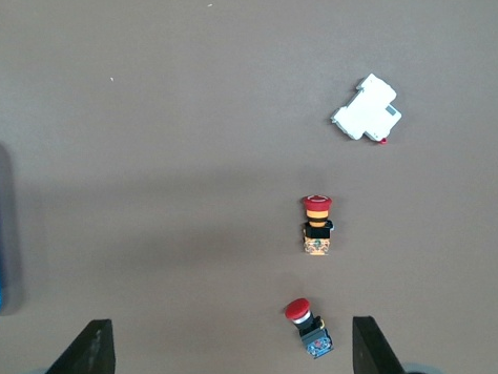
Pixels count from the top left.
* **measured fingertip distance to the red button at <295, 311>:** 16.8 inches.
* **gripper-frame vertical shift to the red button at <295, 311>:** Down 6.8 inches.
